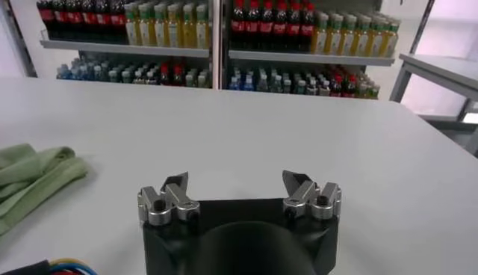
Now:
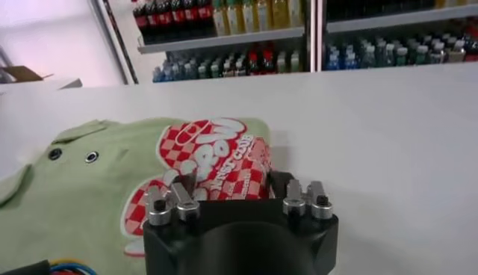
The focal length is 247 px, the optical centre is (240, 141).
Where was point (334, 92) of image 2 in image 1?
[185, 103]
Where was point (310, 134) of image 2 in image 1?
[143, 131]
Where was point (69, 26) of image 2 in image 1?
out of view
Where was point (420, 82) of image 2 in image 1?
[248, 103]
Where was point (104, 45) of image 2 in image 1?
[8, 30]
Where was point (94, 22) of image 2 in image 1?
out of view
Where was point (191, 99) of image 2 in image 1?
[64, 96]
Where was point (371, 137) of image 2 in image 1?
[184, 136]
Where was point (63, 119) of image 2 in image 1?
out of view
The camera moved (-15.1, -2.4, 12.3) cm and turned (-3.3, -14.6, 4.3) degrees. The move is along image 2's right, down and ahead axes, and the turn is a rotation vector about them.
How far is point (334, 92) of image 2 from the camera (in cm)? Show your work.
Match in image 1: (185, 103)
Lens distortion: small
Corrected for the turn = (185, 103) rotated by (3.3, 14.6, -4.3) degrees = (245, 91)
Disparity in x = 245 - 334 = -89 px
Pixels from centre = 245 - 240 = 5 px
Depth = (focal length * move right - pixels from centre * move ahead) / disparity = (247 * (-15.1) - 5 * 12.3) / (-89) = (-3729.7 - 61.5) / (-89) = -3791.2 / (-89) = 42.6 cm
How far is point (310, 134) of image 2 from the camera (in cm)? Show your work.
Match in image 1: (143, 131)
Lens distortion: small
Corrected for the turn = (143, 131) rotated by (3.3, 14.6, -4.3) degrees = (209, 122)
Disparity in x = 209 - 310 = -101 px
Pixels from centre = 209 - 240 = -31 px
Depth = (focal length * move right - pixels from centre * move ahead) / disparity = (247 * (-15.1) - (-31) * 12.3) / (-101) = (-3729.7 - (-381.3)) / (-101) = -3348.4 / (-101) = 33.2 cm
